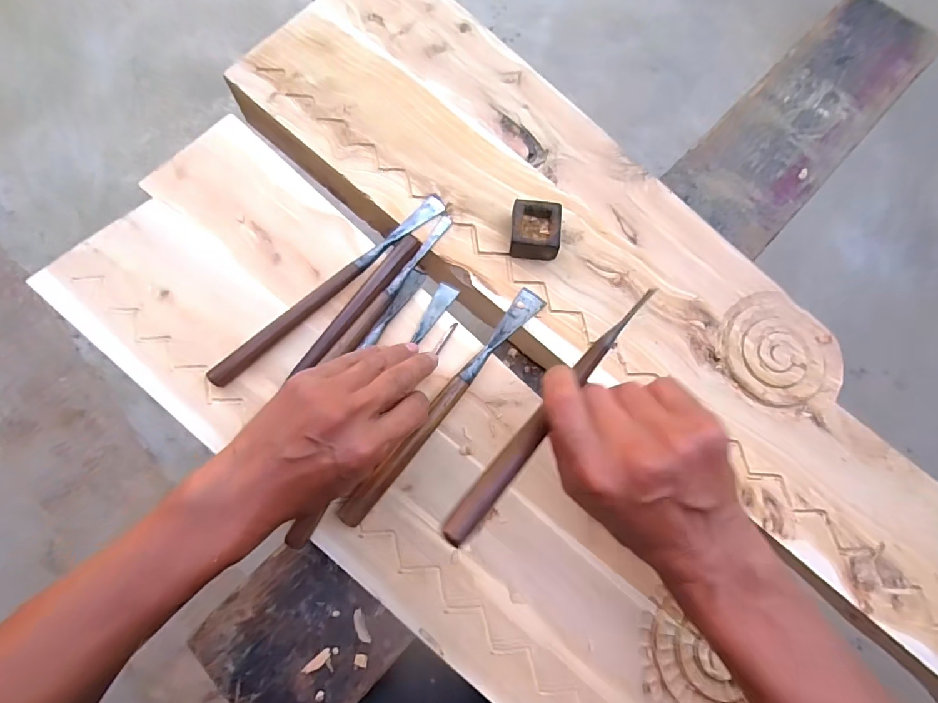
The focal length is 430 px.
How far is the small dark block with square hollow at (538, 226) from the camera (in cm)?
40.5
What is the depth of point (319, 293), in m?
0.391
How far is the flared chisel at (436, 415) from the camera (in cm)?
36.8
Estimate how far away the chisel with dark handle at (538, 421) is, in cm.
29.1
